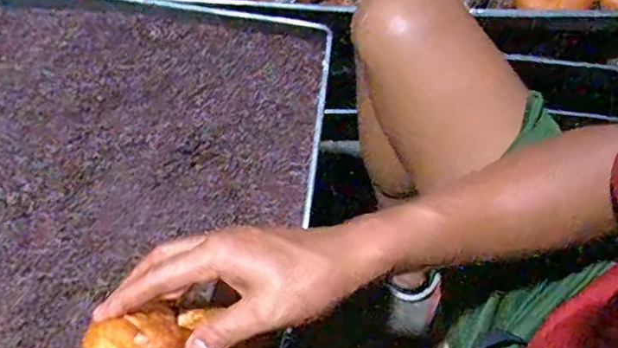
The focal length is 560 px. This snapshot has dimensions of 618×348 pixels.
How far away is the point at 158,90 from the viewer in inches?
23.30

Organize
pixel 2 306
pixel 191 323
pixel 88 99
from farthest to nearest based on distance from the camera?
1. pixel 88 99
2. pixel 2 306
3. pixel 191 323

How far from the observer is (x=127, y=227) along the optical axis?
0.548 meters

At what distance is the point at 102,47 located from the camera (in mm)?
606

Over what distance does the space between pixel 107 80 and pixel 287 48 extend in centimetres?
18.6

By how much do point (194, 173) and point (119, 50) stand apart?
15.4 cm

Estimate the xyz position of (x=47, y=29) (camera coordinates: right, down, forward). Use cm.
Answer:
(-26.6, -15.0, 61.8)

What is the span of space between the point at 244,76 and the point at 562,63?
36.7 centimetres

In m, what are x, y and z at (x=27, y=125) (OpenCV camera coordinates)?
(-0.271, -0.047, 0.589)

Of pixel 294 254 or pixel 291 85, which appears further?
pixel 291 85

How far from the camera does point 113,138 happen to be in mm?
582

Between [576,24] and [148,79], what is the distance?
476 millimetres

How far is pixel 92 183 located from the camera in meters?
0.567

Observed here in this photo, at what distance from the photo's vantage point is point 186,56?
0.594 m

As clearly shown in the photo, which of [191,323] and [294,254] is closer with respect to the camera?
[294,254]

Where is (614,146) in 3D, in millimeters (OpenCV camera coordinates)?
(221, -20, 385)

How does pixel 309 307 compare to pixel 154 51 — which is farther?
pixel 154 51

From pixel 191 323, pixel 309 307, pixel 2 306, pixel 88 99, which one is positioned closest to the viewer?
pixel 309 307

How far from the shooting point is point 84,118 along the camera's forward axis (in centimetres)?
58.9

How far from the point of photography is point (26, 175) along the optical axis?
0.569 metres

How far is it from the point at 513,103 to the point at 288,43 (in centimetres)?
22.9

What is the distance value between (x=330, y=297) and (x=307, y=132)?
0.232 m

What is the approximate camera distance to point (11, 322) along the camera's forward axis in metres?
0.525
